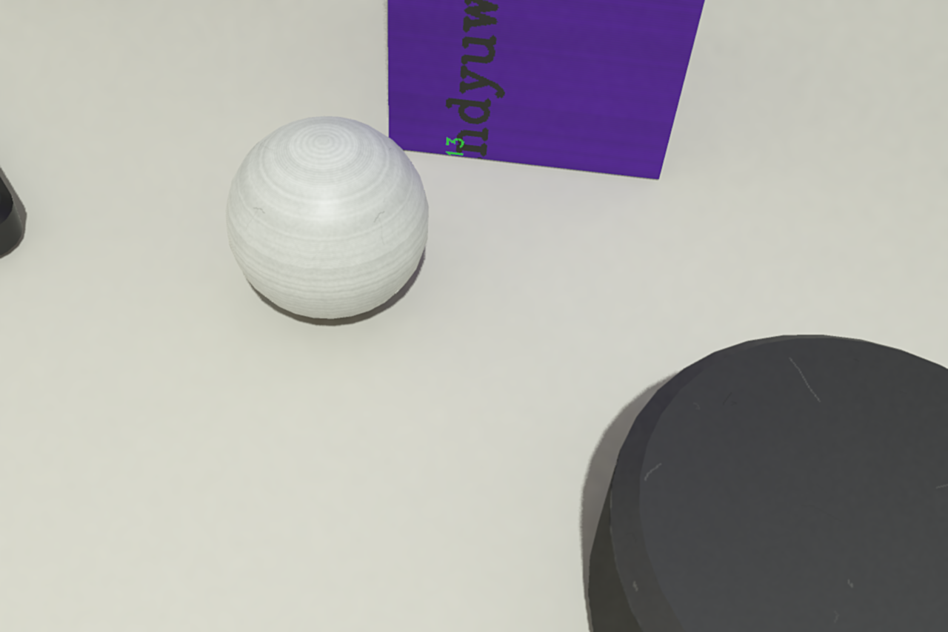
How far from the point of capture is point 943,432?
18.6 centimetres

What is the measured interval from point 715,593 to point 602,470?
0.056m

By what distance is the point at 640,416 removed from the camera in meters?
0.189

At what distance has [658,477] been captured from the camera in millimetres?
177

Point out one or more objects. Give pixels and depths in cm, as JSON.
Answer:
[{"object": "ball", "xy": [326, 217], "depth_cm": 20.8}]

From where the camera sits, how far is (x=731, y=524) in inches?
6.78

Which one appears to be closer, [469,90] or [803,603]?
[803,603]

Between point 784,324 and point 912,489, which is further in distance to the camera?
point 784,324

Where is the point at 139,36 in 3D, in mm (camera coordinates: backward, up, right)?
(-300, 78, -93)

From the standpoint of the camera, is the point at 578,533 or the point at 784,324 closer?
the point at 578,533

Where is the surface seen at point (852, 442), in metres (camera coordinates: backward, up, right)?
(-0.184, -0.022, 0.065)

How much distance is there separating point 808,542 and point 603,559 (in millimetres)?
33

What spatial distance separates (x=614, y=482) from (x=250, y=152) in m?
0.101

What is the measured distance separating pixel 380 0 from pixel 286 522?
17.3 cm

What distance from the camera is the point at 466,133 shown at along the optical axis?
26.9 cm

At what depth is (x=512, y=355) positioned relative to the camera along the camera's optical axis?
236 mm

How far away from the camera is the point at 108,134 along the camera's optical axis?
0.274m

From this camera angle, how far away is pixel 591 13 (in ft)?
0.783
